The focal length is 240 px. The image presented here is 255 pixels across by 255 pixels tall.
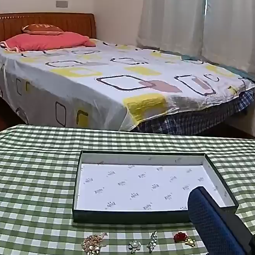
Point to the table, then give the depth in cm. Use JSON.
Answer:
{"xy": [12, 164], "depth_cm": 53.7}

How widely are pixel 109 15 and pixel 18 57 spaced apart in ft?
5.334

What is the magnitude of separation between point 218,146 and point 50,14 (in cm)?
257.9

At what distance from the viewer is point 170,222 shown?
0.426 meters

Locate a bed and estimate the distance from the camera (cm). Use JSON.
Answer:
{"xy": [109, 83], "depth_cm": 104.2}

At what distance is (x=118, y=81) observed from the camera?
1071 millimetres

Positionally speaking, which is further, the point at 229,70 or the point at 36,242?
the point at 229,70

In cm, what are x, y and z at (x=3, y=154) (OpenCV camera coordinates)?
(-32.7, 7.4, 56.8)

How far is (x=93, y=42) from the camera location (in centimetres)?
252.8

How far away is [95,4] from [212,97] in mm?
2419

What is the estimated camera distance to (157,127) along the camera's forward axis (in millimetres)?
962

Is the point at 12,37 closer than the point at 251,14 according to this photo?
No

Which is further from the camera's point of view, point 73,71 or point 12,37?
point 12,37

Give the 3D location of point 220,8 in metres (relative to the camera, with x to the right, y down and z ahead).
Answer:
(0.830, -0.997, 1.748)

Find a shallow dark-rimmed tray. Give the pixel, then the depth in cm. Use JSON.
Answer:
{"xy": [220, 184], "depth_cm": 51.7}

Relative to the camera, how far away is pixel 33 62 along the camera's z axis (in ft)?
4.855

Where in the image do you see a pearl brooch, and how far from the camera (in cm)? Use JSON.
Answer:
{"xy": [133, 246], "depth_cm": 36.8}

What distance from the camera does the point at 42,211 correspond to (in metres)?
0.416

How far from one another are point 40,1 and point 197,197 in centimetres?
298.8

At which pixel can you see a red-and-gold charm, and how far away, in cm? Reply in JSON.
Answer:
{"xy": [184, 238], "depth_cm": 38.9}

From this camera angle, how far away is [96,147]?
0.701 meters

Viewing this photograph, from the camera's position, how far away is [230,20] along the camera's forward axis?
67.03 inches
